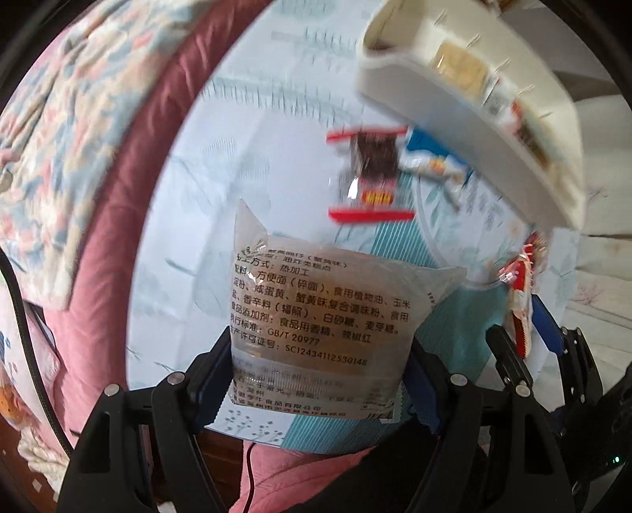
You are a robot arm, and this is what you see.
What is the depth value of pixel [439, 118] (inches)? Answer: Somewhere near 7.2 inches.
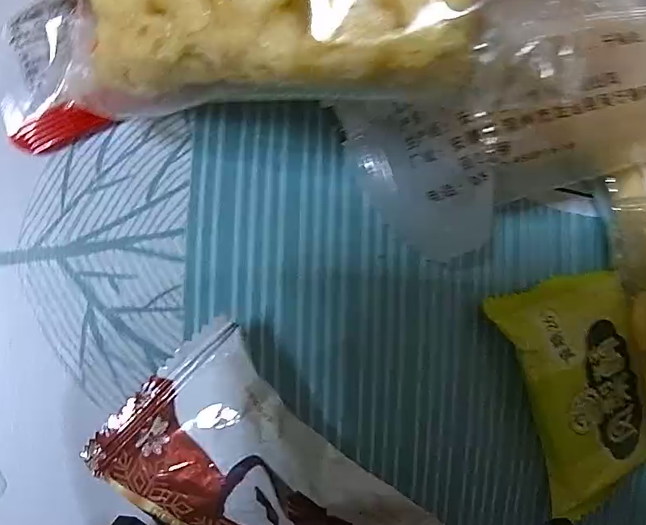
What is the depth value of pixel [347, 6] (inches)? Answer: Somewhere near 3.3 inches.
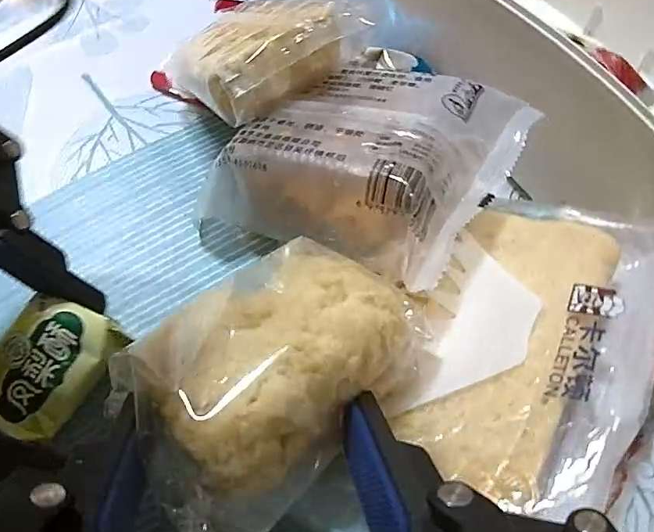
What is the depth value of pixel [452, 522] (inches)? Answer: Somewhere near 2.8 inches.
